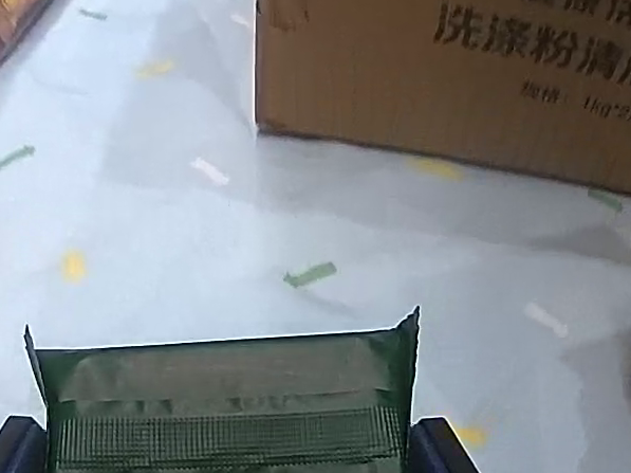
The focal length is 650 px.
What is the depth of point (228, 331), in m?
0.169
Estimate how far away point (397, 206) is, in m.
0.196
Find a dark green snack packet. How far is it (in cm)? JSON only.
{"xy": [229, 460], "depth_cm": 10.8}
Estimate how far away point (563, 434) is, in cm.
14.7
